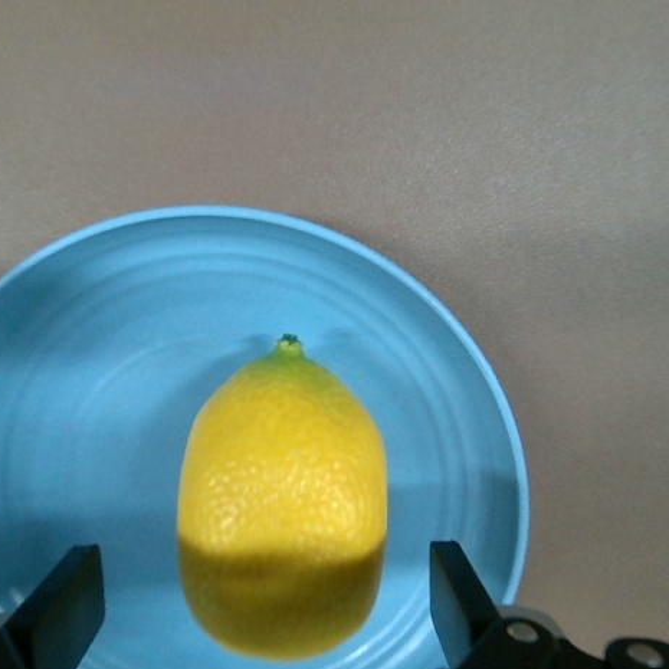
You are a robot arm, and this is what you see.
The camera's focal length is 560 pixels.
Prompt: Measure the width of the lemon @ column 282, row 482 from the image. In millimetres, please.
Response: Approx. 55mm

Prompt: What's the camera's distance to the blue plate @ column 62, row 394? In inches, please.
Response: Approx. 7in

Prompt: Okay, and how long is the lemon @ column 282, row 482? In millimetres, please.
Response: Approx. 85mm

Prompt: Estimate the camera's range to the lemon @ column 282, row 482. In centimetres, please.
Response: Approx. 14cm

